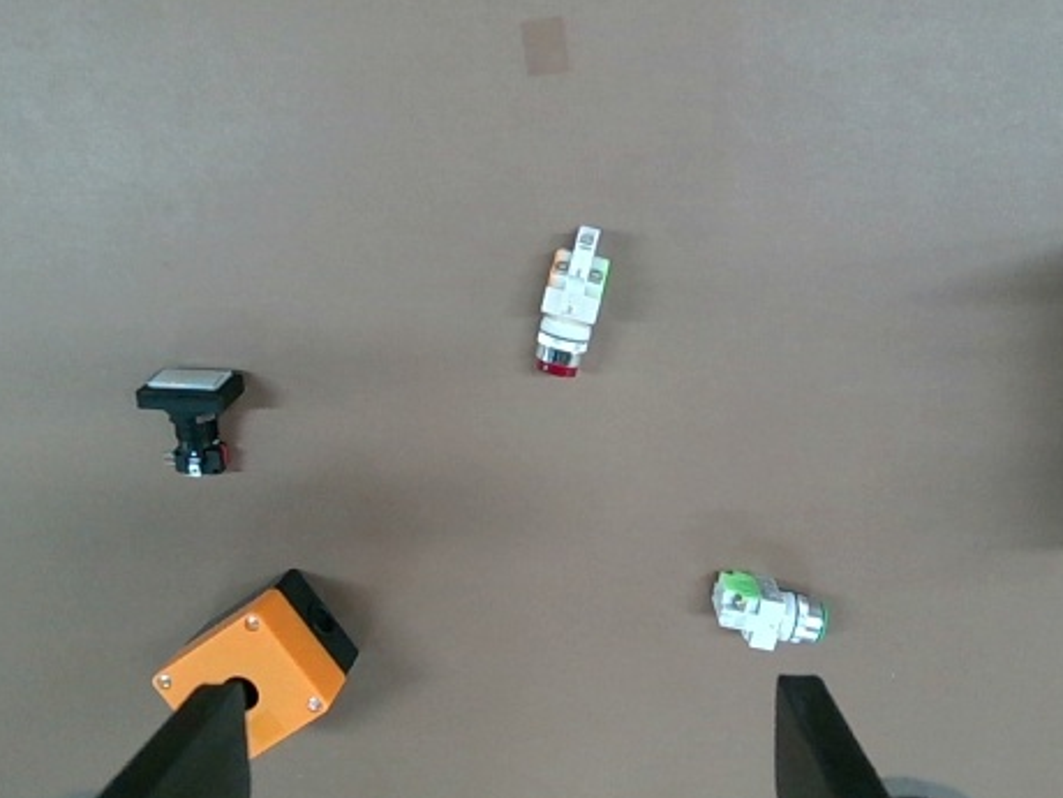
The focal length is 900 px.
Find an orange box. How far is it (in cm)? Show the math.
Pixel: (255, 651)
Edge pixels: (221, 621), (299, 729)
Size in pixels = √((299 - 221)² + (729 - 621)²) = 133 px
Real size ≈ 7.4 cm
Distance from the camera = focal length × real size / size in pixels = 900 × 7.4 / 133 = 50.1 cm
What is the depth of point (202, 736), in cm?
13.2
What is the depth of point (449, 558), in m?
0.54
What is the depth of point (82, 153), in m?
0.51
